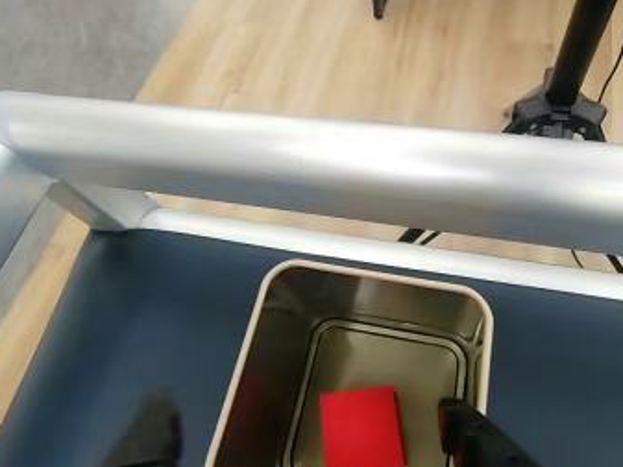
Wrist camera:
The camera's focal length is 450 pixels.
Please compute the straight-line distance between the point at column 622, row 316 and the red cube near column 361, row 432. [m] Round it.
0.12
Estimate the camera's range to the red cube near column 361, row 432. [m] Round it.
0.17
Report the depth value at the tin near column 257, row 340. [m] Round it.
0.15
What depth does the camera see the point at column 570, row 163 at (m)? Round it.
0.14
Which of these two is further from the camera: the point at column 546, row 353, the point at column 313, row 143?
point at column 546, row 353
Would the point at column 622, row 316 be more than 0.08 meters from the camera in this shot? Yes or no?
Yes.
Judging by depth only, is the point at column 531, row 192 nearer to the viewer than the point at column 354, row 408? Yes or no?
Yes.
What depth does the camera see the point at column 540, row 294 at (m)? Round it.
0.19
